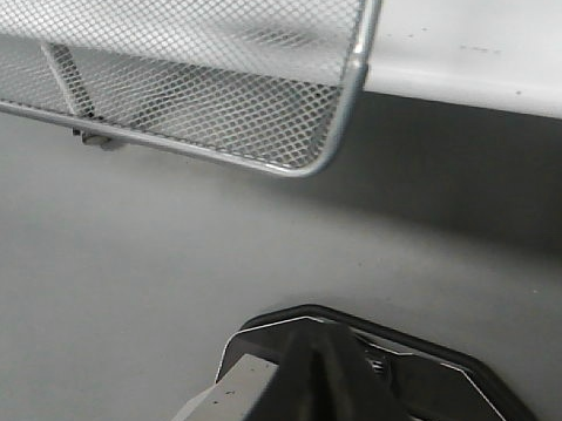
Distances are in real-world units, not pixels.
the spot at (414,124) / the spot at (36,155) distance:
89.6cm
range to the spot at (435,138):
102.1cm
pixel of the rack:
(293,124)
